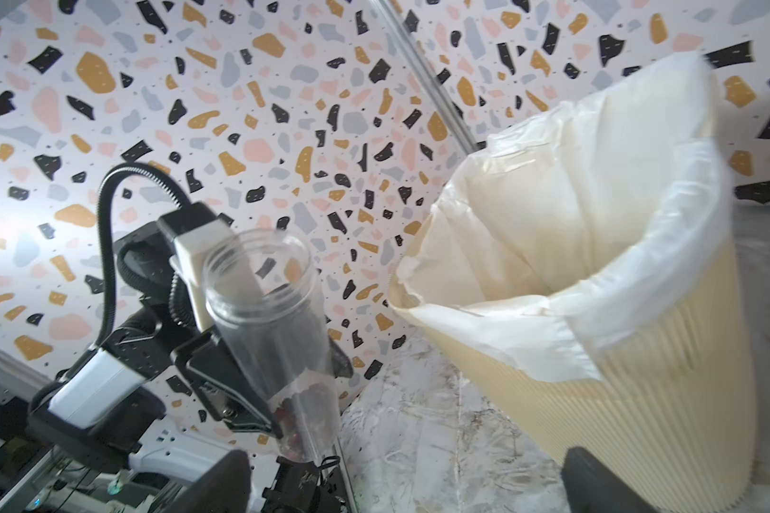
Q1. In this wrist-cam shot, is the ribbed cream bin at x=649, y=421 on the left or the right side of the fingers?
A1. Right.

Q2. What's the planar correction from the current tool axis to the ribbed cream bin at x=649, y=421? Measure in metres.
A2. Right: 0.161 m, down: 0.085 m.

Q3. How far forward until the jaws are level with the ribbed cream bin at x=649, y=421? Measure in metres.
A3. 0.092 m.

